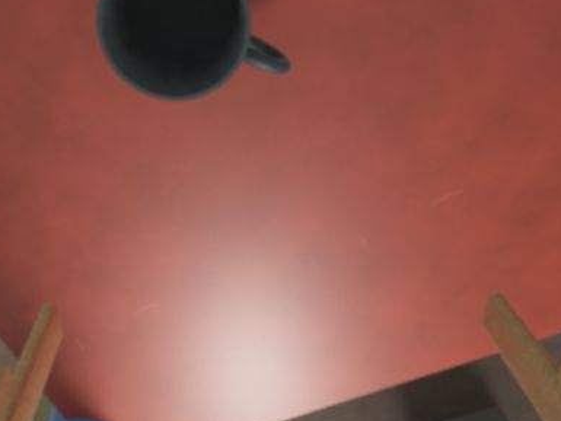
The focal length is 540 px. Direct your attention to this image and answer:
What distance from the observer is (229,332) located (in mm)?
533

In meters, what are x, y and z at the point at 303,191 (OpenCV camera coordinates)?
(0.019, -0.016, 0.467)

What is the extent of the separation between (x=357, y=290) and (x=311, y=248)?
0.066 meters

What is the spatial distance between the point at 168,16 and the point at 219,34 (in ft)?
0.130

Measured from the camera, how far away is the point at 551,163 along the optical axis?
18.87 inches

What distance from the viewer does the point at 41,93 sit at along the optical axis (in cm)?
40.0

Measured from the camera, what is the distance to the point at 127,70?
323 millimetres

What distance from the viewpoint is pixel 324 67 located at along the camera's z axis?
0.416 metres

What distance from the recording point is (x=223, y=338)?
53.6 centimetres

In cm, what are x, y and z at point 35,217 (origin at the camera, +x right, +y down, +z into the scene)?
(-21.3, 0.7, 45.1)

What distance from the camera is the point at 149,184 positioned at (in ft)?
1.468

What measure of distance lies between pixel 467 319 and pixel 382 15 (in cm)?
30.9

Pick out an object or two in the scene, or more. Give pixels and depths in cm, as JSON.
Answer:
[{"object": "mug", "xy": [179, 22], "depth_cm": 38.3}]

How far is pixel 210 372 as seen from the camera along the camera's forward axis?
555 millimetres
